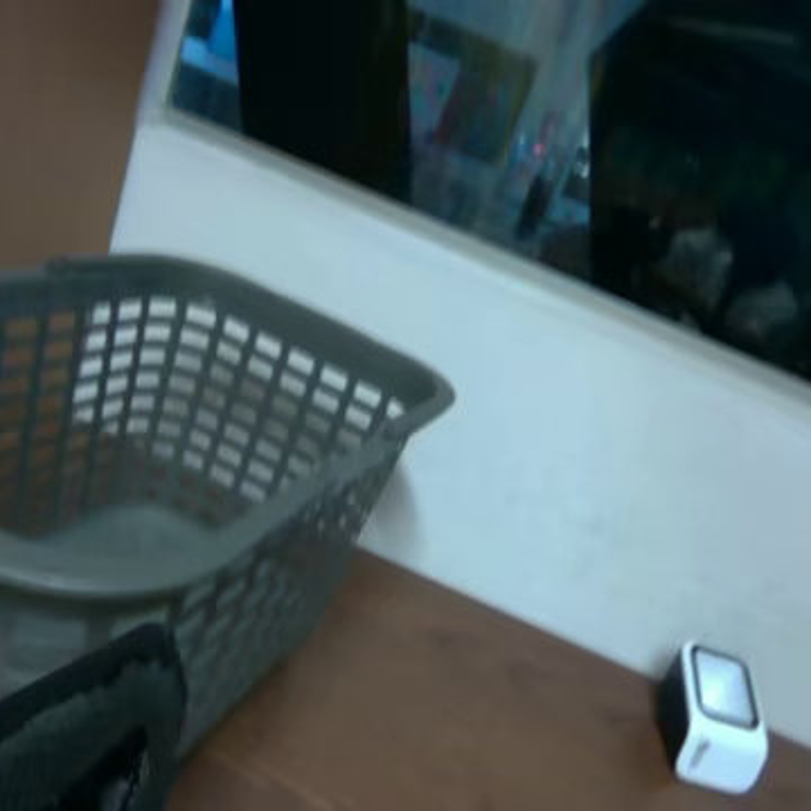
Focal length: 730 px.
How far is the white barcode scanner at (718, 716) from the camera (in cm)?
76.0
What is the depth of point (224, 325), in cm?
68.3
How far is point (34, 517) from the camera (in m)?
0.618
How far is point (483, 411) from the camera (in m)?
0.813
